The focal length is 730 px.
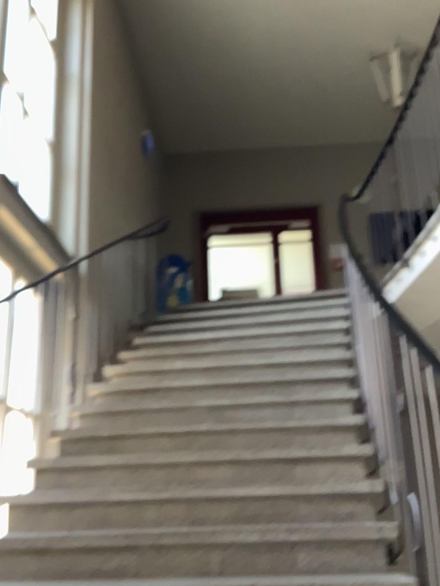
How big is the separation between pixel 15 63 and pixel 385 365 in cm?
299

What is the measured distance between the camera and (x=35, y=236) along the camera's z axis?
4.55 meters

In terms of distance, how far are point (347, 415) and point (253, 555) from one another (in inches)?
47.2

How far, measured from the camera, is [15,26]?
4.41 metres

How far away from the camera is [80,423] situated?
12.8 feet

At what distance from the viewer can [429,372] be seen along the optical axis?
2.07m

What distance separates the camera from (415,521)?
2.22m

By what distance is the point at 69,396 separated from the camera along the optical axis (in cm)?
428

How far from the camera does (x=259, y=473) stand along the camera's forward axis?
3218 mm

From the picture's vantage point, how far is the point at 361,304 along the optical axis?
2.95m

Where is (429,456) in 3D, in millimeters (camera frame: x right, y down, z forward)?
(589, 461, 2082)

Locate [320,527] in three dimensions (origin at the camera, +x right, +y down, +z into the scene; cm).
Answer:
(38, 88, 278)

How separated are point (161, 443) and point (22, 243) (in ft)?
5.51

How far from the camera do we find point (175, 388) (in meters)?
4.34

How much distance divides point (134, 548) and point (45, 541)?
1.19ft

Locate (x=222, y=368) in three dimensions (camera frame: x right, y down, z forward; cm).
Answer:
(2, 48, 464)
